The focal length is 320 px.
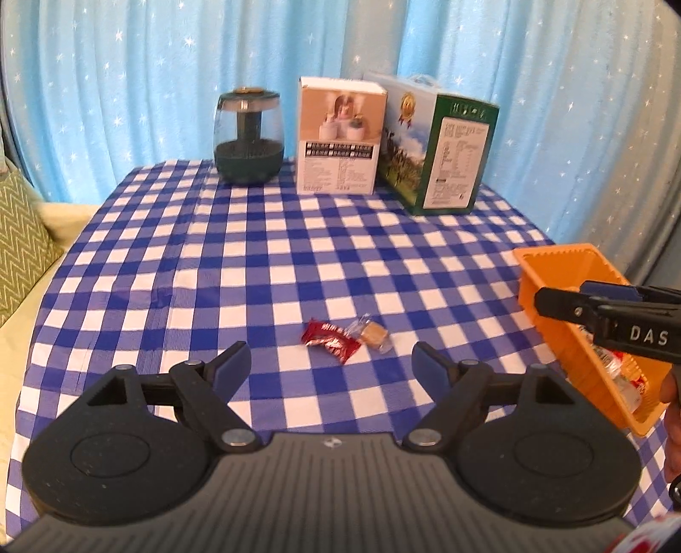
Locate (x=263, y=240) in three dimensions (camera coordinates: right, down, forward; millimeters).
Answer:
(-87, -36, 402)

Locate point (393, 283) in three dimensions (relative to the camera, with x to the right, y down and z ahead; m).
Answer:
(0.071, 0.017, 0.363)

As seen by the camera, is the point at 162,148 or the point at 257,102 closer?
the point at 257,102

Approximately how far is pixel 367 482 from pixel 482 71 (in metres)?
0.810

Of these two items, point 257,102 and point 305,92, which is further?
point 257,102

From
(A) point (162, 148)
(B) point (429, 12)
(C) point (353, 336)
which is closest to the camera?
(C) point (353, 336)

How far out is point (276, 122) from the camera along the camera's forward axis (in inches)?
19.58

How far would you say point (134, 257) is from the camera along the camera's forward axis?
0.350m

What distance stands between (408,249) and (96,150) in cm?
99.1

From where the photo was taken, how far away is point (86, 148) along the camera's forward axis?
29.82 inches

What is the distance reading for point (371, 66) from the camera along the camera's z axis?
0.563 metres

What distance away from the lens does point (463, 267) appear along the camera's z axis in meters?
0.398

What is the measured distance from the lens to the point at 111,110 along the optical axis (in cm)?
66.1

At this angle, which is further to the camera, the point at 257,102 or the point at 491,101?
the point at 491,101

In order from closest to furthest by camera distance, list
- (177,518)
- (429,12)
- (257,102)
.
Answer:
(177,518), (257,102), (429,12)

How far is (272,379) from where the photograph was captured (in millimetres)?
257

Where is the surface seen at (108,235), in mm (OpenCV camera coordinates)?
(-323, -49, 379)

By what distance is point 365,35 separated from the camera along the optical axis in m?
0.519

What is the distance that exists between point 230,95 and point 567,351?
0.582 meters

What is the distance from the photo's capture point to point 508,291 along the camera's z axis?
0.373 m

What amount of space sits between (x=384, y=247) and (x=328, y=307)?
5.21 inches

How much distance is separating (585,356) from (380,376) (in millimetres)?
213

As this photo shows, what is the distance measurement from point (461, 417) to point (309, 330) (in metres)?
0.230
